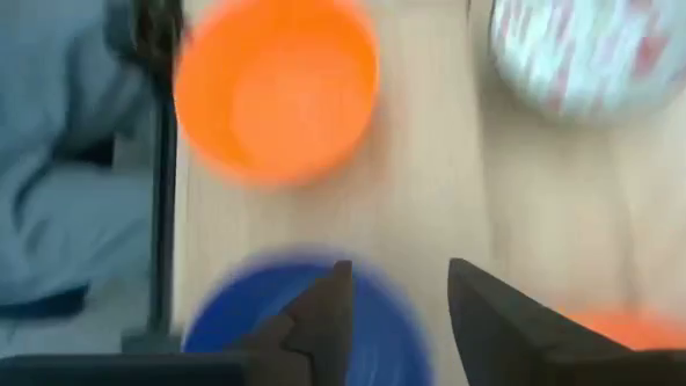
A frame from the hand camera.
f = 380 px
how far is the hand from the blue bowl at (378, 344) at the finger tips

Close to 11.4 centimeters.

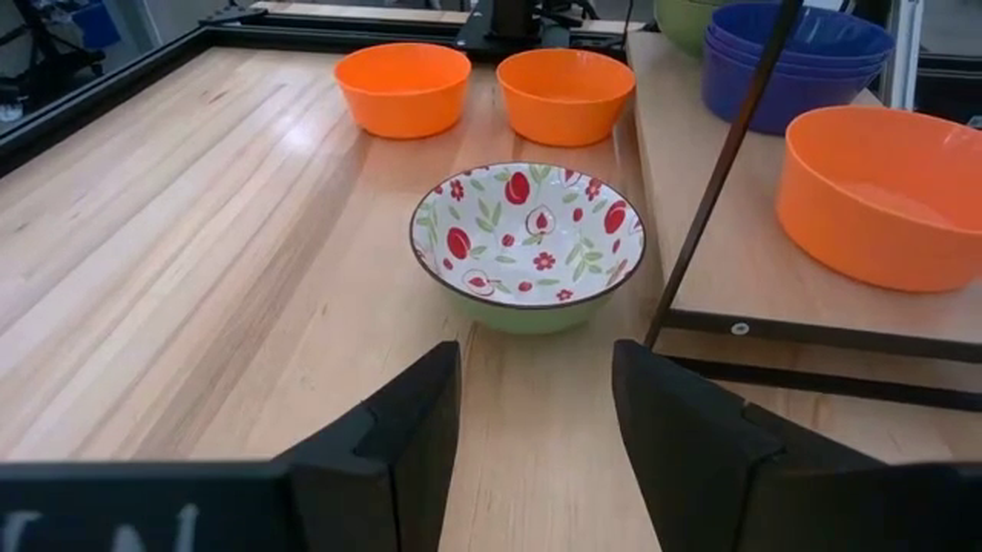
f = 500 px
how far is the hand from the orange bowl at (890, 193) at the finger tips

Close to 29.1 centimeters.

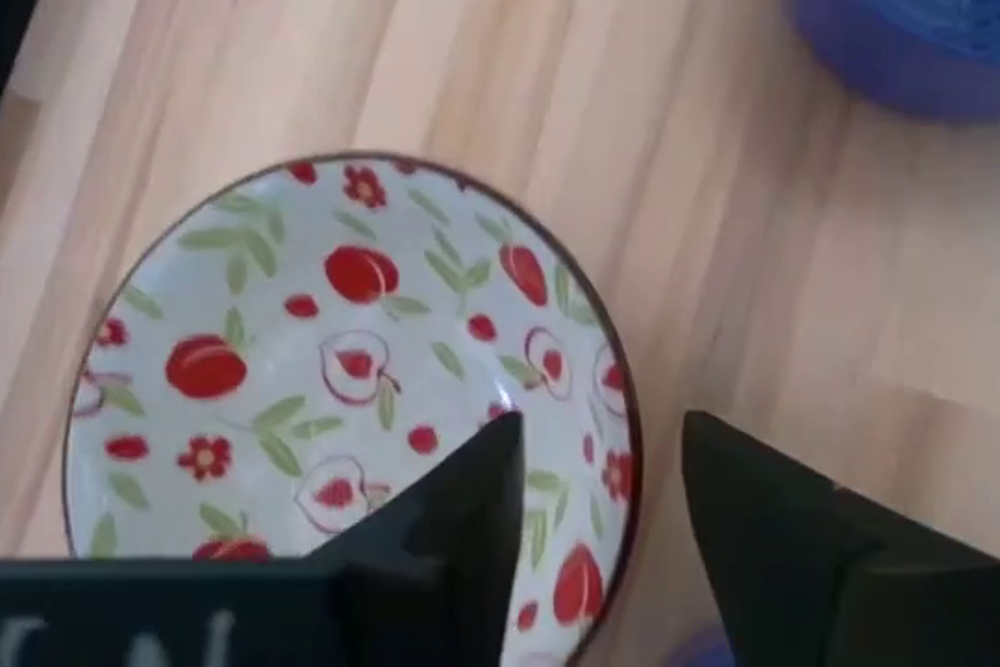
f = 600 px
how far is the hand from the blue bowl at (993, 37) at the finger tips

Close to 15.4 centimeters.

